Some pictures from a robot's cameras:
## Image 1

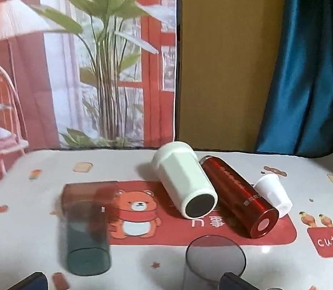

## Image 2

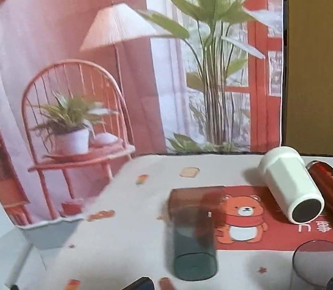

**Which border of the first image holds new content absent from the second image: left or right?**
right

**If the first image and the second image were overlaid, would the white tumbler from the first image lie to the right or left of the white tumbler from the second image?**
left

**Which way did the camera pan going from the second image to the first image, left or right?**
right

